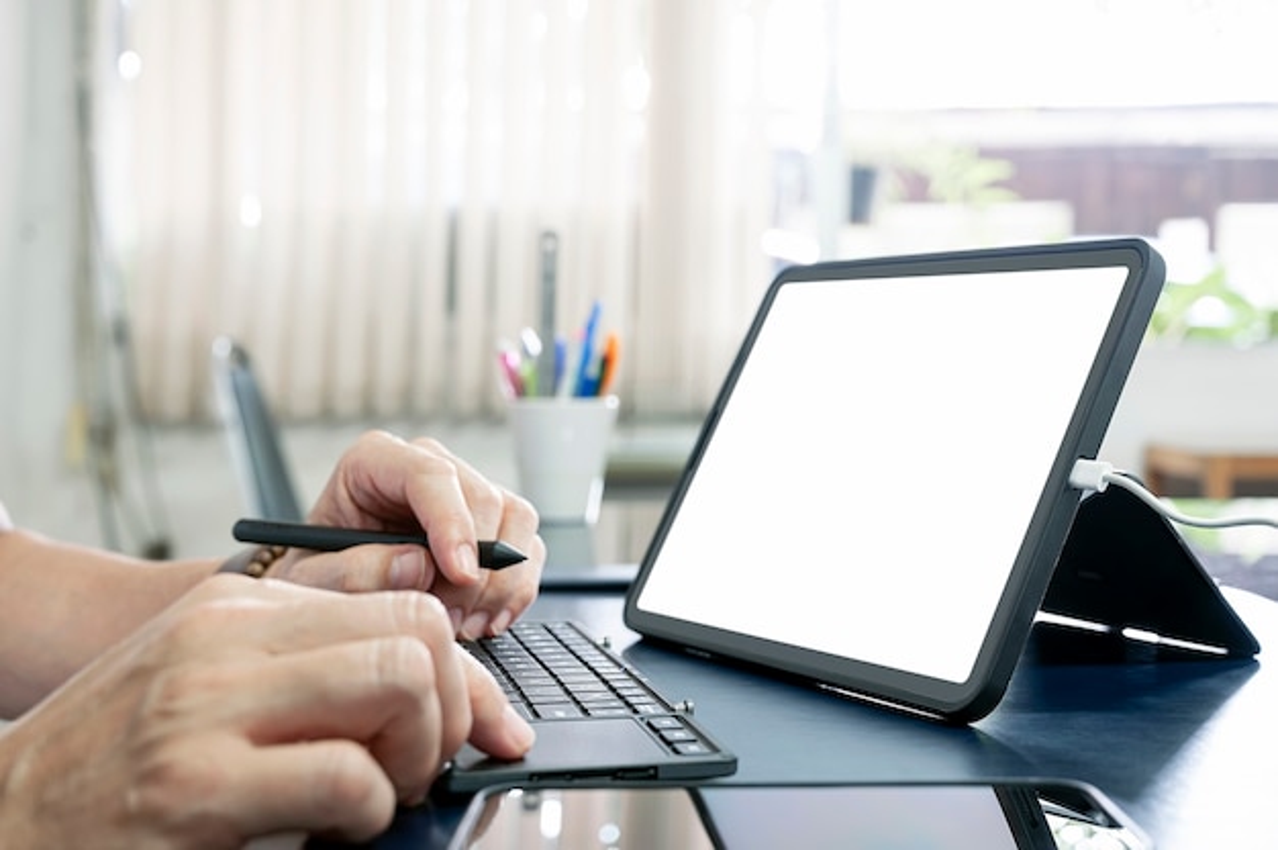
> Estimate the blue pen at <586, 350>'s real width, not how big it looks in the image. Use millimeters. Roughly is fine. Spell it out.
eight millimetres
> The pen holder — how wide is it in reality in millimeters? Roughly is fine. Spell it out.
ninety-one millimetres
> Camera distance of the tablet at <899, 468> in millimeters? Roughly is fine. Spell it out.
nine hundred fifty-nine millimetres
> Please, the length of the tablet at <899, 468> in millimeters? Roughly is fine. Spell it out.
two hundred fifty-six millimetres
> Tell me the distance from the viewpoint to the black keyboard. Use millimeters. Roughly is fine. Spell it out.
nine hundred one millimetres
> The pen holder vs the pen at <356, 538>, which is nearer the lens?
the pen
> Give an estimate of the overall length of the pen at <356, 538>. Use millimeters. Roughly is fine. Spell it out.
one hundred forty-eight millimetres
